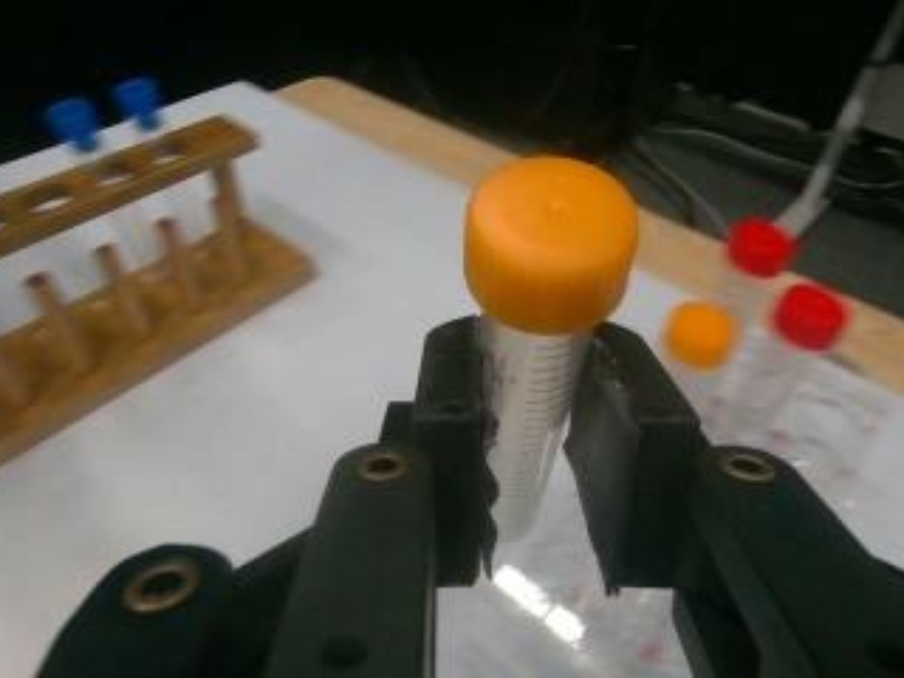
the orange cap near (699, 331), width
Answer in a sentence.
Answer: It's about 1.9 cm across.
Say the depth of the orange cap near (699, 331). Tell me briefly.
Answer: Somewhere near 18.5 cm.
